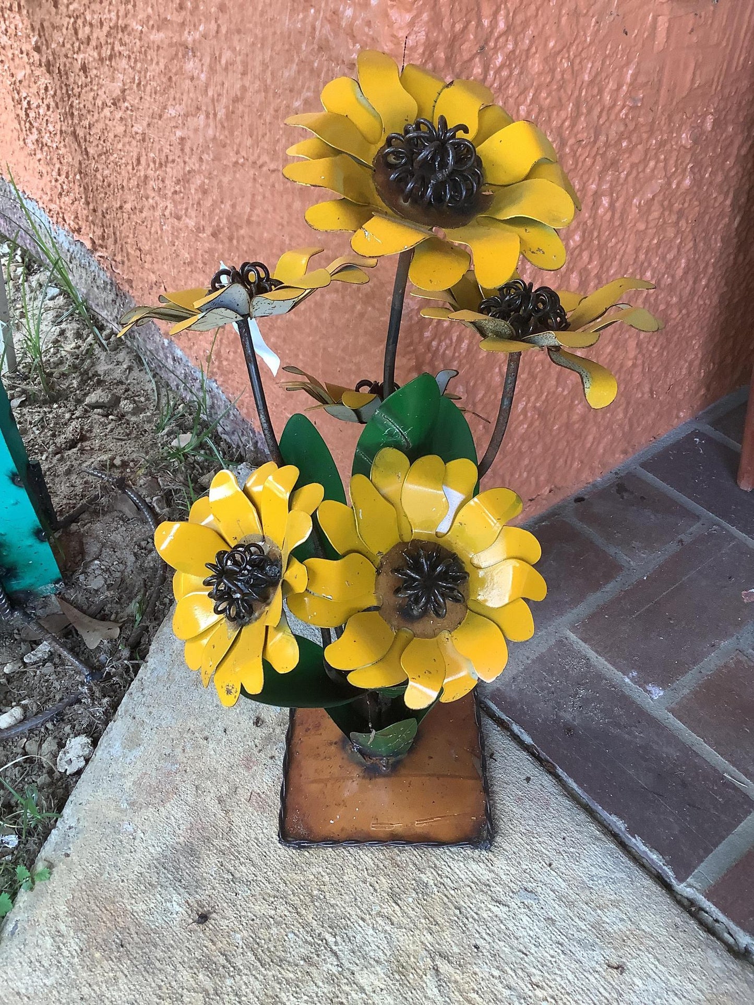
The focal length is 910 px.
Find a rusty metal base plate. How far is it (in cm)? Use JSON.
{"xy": [392, 797], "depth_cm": 82.8}
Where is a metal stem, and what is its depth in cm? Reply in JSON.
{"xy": [395, 322], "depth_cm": 61.2}
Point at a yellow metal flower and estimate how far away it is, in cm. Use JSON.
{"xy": [432, 174], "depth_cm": 49.9}
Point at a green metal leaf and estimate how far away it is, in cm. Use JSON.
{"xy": [311, 470], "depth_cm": 65.0}
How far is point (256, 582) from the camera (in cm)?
55.1
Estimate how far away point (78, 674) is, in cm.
98.1
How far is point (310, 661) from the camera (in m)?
0.69
